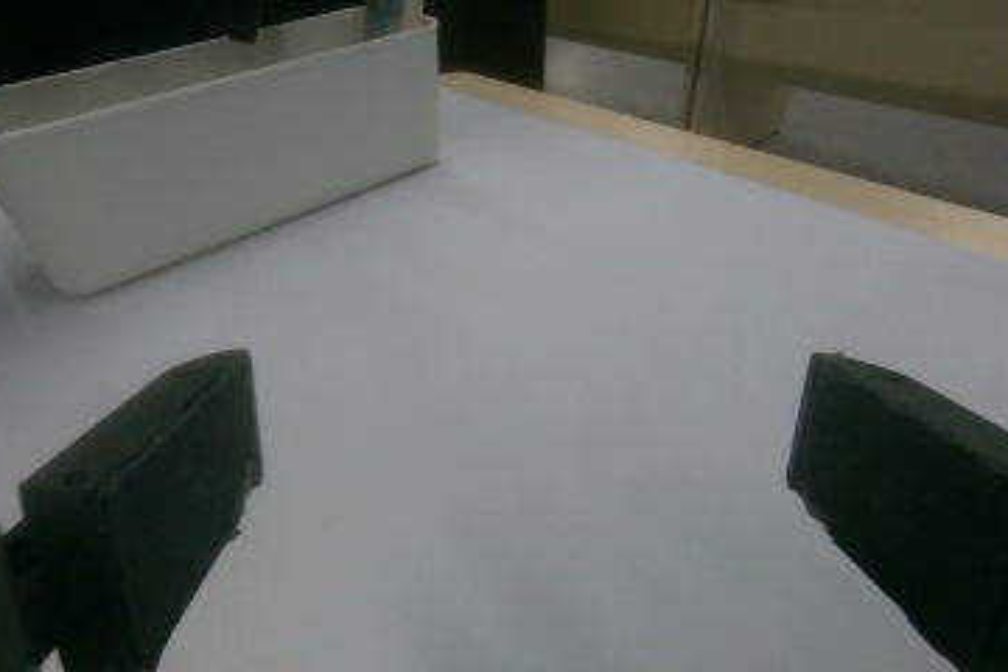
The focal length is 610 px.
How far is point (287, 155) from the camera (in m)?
0.366
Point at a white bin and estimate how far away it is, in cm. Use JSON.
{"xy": [211, 144], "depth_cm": 33.4}
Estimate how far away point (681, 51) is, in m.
1.705
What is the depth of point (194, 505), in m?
0.073
